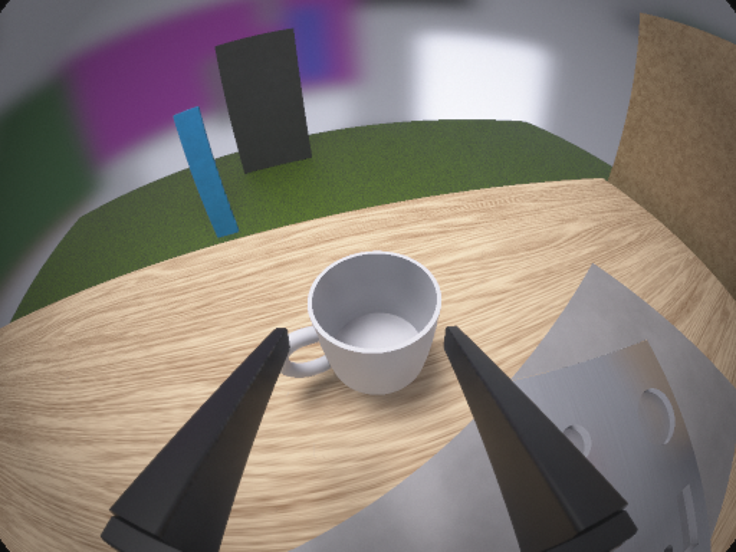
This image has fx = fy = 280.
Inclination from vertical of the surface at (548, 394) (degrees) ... 90
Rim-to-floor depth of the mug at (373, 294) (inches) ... 2.3
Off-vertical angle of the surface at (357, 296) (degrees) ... 3
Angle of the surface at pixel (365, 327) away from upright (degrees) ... 90
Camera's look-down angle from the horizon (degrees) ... 44
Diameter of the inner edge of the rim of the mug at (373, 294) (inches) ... 2.8
